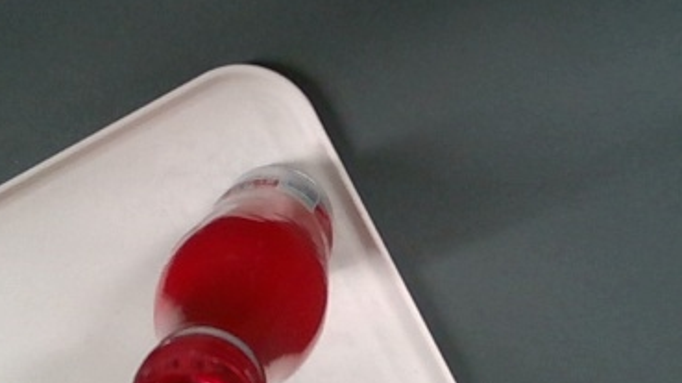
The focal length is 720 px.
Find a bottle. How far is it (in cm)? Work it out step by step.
Pixel: (244, 280)
Opposite edges: (157, 286), (296, 367)
Apparent span = sqrt((296 - 157)**2 + (367 - 286)**2) = 161 px
Physical span ~ 4.5 cm
Depth = focal length * physical span / apparent span = 720 * 4.5 / 161 = 20.1 cm
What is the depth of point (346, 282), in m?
0.319
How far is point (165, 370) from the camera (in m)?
0.146
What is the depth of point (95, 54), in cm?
31.3
